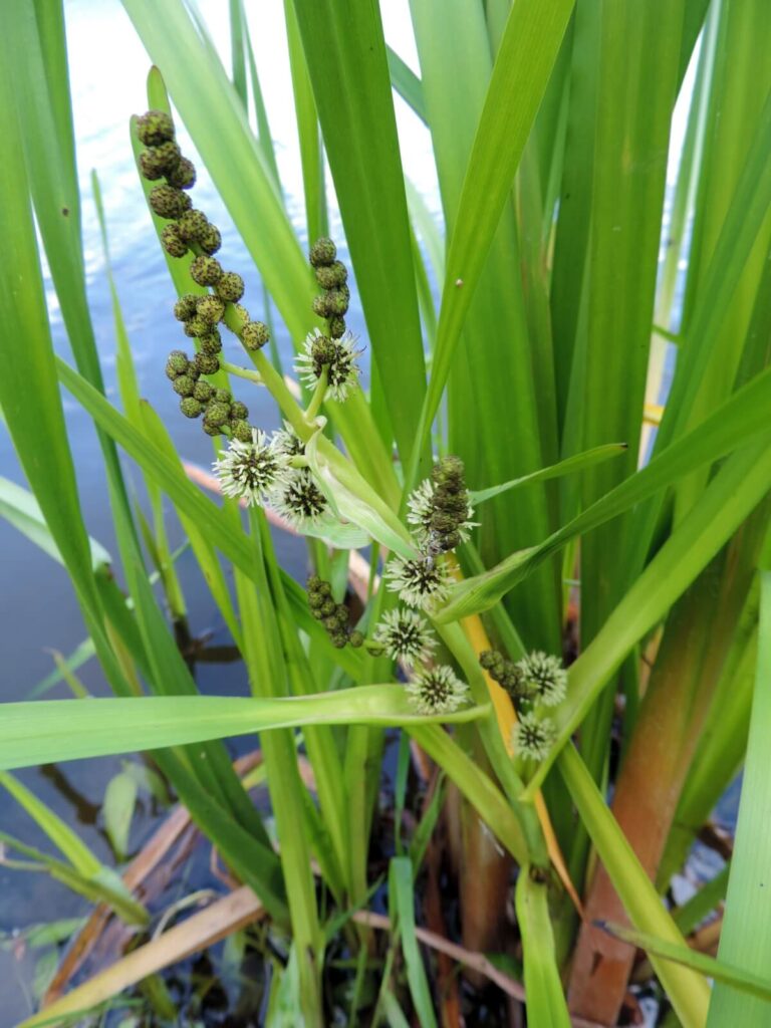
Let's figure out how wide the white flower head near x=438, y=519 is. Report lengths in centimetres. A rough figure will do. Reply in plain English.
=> I'd estimate 2 centimeters.
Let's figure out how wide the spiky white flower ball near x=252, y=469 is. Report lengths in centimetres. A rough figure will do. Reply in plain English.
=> I'd estimate 2 centimeters.
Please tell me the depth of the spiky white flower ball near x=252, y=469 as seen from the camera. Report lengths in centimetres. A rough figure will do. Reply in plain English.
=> Depth: 28 centimeters.
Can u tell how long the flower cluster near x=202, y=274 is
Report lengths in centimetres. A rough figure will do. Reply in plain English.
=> Probably 8 centimeters.
